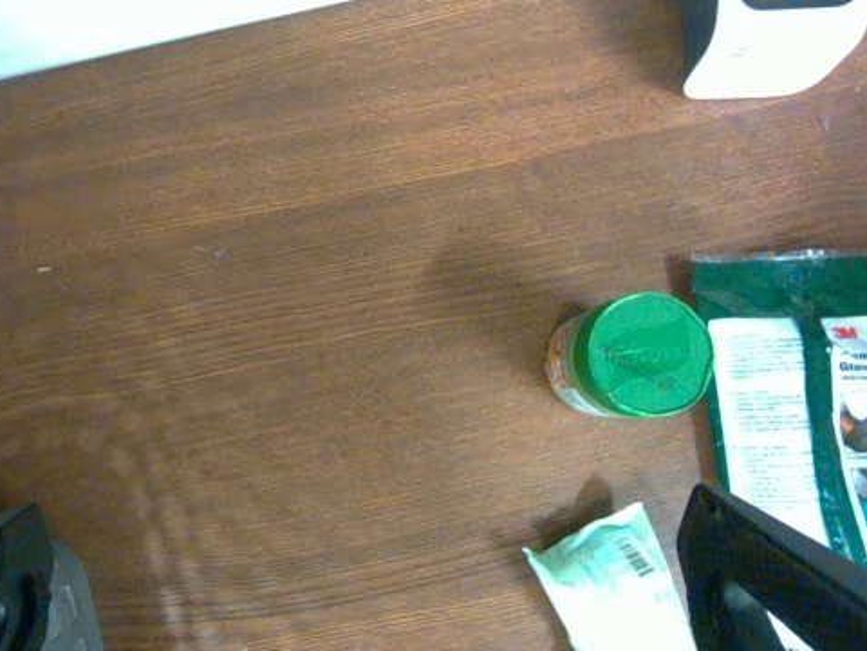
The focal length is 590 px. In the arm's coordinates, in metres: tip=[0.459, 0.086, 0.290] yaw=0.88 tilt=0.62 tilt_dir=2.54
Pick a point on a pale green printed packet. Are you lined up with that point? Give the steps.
Pale green printed packet: pixel (604, 570)
Spot straight below the gripper: (377, 451)
Offset right in the image: about 0.134 m
Offset up in the image: about -0.066 m
Image right, in the arm's axes = (cos(yaw), sin(yaw)) = (cos(0.88), sin(0.88)) = (0.637, 0.771)
Image up, in the arm's axes = (-sin(yaw), cos(yaw)) = (-0.771, 0.637)
Move = offset right * image right + offset up * image up = 0.134 * (0.637, 0.771) + (-0.066) * (-0.771, 0.637) = (0.136, 0.061) m
Target = tip + move = (0.459, 0.086) + (0.136, 0.061) = (0.595, 0.147) m
Length of the move = sqrt(0.136^2 + 0.061^2) = 0.149 m
Lined up (within 0.02 m)? 0.149 >= 0.02, so no
